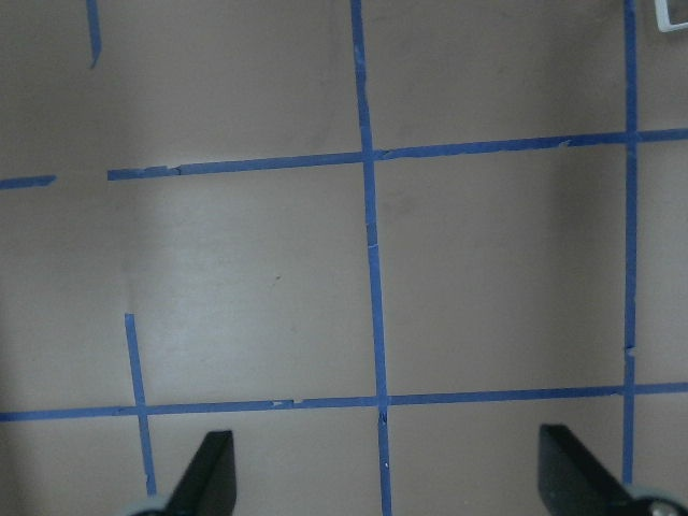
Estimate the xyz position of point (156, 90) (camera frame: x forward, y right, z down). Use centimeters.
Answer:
(46.5, -17.7, -15.6)

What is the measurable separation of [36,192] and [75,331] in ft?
0.466

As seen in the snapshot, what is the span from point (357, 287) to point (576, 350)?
0.716 feet

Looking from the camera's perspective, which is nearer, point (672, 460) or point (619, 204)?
point (619, 204)

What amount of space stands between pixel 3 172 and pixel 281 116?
278mm

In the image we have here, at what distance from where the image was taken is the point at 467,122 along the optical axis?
454mm

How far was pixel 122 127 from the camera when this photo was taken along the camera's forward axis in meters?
0.472

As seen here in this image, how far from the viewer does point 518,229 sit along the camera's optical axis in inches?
18.29

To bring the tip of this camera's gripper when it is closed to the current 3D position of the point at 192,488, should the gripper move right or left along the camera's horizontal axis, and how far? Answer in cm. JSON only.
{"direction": "left", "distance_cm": 4.7}

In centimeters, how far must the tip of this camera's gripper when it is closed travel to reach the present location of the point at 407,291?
32.4

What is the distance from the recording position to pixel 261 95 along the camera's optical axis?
46.0 cm

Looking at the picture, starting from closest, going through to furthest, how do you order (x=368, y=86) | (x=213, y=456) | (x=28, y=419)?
(x=213, y=456)
(x=368, y=86)
(x=28, y=419)

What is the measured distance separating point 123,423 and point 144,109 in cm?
31.6

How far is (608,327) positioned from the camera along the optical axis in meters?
0.473

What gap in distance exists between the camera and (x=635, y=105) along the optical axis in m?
0.443

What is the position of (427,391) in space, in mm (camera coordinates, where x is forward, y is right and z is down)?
(492, 80, 132)

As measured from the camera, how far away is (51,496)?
53.1 cm

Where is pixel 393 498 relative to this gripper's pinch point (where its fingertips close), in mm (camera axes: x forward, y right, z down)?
(350, 37, 188)

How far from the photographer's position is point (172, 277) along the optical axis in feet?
1.607

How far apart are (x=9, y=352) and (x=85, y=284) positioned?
0.113 m

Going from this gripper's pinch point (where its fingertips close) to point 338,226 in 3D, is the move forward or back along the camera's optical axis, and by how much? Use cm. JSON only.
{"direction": "forward", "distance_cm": 31.4}

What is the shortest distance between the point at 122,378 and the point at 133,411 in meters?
0.036

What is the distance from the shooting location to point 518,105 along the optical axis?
0.449m

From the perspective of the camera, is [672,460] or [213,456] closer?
[213,456]

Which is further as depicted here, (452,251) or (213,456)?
(452,251)

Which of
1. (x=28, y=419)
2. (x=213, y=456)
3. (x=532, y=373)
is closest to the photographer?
(x=213, y=456)

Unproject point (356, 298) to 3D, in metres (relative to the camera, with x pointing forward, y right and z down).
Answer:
(0.483, 0.010, 0.039)
